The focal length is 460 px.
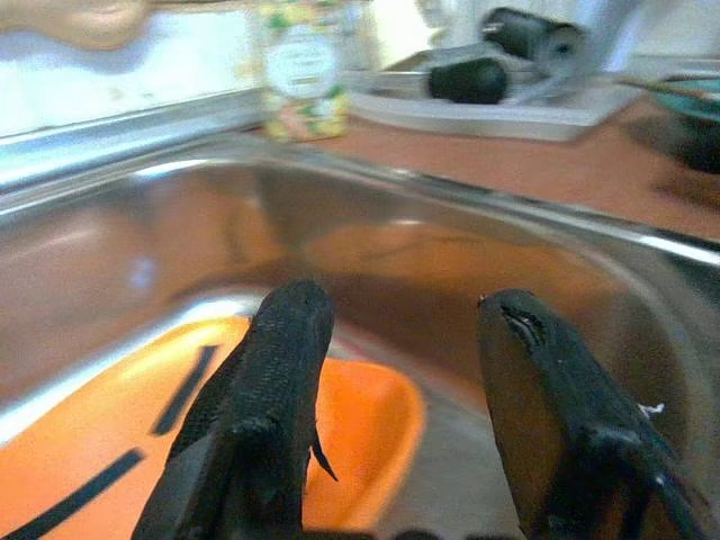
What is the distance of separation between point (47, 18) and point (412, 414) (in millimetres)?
389

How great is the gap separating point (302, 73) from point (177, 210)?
0.527ft

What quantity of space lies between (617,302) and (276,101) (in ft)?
1.062

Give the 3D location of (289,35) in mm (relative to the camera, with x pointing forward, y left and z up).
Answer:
(381, 63, 201)

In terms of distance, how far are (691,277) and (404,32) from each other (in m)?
0.414

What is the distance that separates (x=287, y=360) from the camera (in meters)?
0.069

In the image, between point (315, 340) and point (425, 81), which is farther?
point (425, 81)

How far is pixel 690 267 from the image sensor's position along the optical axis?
8.28 inches

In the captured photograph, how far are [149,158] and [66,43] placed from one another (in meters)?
0.112

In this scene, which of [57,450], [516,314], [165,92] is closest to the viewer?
[516,314]

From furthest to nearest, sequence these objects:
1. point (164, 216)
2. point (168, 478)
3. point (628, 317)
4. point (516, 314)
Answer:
point (164, 216) > point (628, 317) > point (516, 314) > point (168, 478)

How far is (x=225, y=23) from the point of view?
464 millimetres

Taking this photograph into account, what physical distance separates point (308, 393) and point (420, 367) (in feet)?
0.956

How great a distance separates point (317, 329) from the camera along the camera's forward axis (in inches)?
3.25

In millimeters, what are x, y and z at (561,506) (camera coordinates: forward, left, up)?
(65, -28, -33)

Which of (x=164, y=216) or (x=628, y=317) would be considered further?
(x=164, y=216)

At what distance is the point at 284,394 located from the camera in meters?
0.064

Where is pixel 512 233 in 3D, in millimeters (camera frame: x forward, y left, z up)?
(264, -86, 23)

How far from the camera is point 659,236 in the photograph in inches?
9.14

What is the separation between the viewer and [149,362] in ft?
1.181

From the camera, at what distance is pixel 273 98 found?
1.328ft

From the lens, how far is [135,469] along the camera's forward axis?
0.925 feet

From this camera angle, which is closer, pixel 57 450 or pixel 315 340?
pixel 315 340
